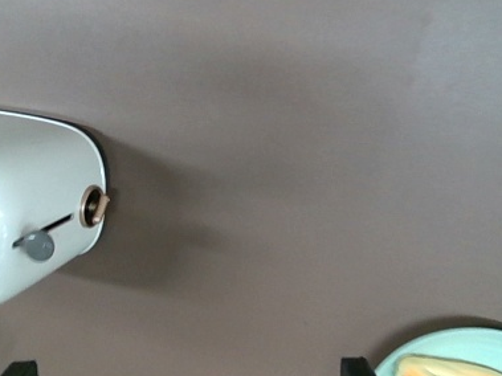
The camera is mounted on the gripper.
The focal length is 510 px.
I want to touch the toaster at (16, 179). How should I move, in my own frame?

Left: 15 centimetres, up: 2 centimetres, forward: 23 centimetres

